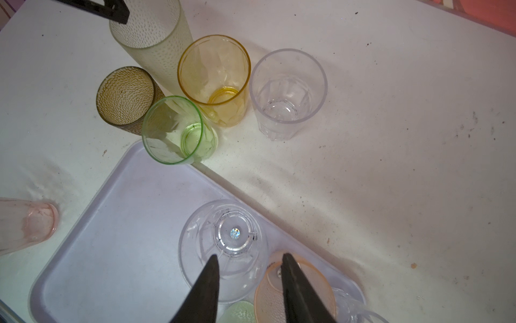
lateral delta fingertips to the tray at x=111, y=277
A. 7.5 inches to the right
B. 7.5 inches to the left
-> B. 7.5 inches to the left
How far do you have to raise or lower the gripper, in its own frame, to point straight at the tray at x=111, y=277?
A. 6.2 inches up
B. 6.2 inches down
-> B. 6.2 inches down
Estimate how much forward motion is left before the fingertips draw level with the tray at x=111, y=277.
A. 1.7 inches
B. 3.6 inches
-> B. 3.6 inches
